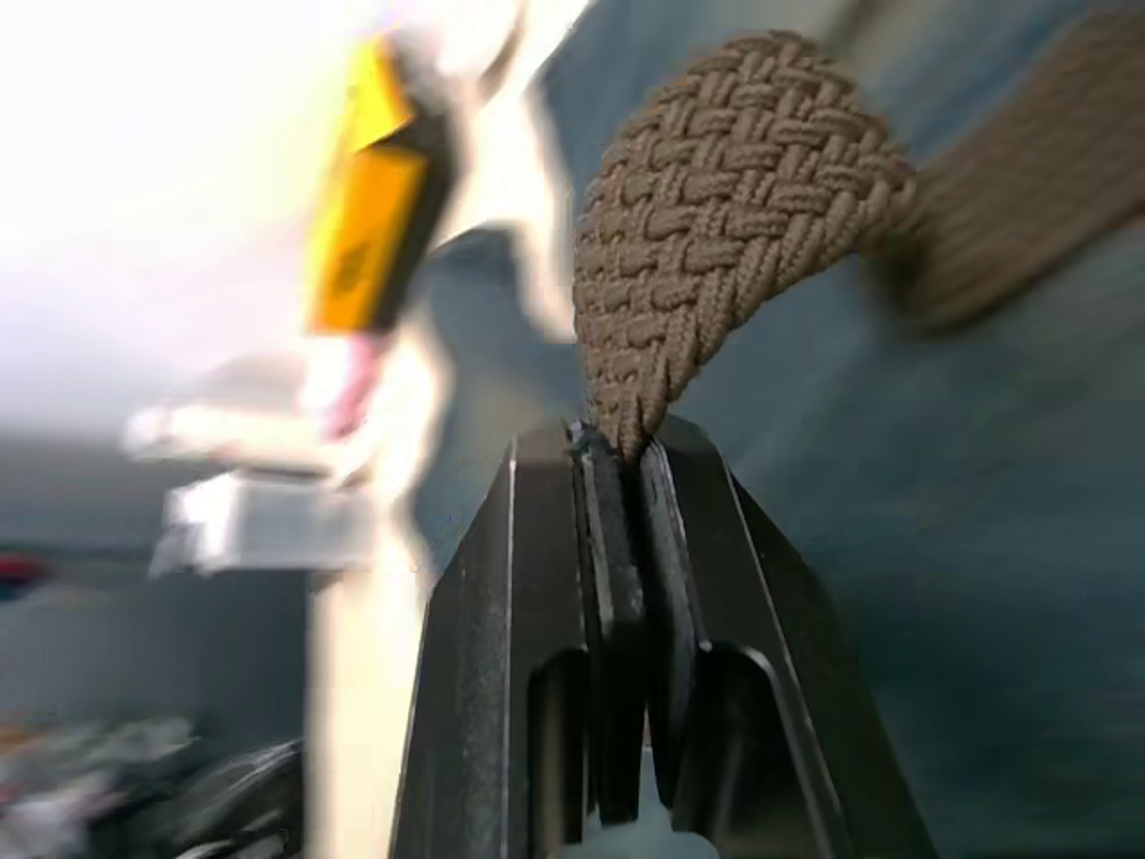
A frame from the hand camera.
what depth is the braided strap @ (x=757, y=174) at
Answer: It's about 8.2cm away.
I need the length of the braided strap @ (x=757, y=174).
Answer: around 4.5cm
